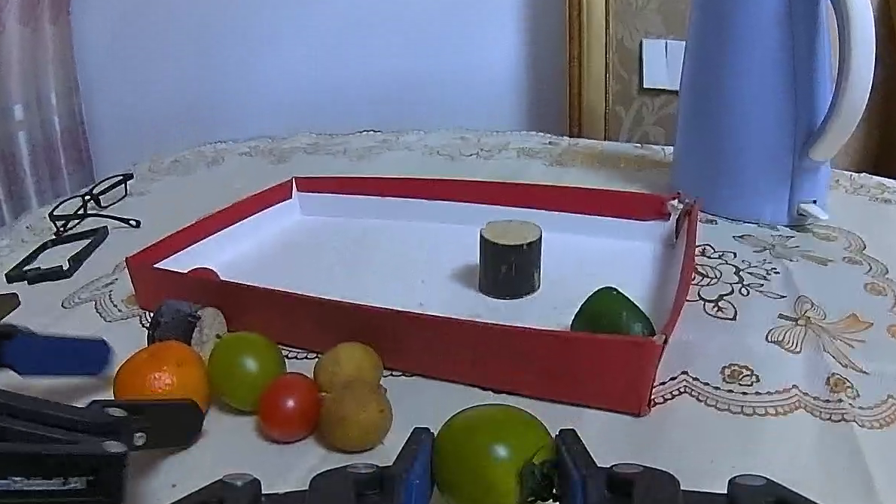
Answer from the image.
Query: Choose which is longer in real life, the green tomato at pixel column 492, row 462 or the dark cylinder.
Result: dark cylinder
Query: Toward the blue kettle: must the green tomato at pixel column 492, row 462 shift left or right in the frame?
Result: right
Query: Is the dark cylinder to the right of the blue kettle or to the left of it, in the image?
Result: left
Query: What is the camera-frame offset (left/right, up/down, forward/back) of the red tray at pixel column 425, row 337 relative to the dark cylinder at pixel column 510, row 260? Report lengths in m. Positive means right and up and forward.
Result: [-0.037, -0.037, -0.066]
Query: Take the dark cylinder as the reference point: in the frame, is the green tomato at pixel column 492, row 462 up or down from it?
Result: down
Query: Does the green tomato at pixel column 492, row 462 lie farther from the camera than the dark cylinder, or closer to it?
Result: closer
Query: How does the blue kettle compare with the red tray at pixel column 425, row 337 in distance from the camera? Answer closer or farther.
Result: farther
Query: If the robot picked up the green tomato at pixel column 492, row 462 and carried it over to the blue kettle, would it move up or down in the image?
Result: up
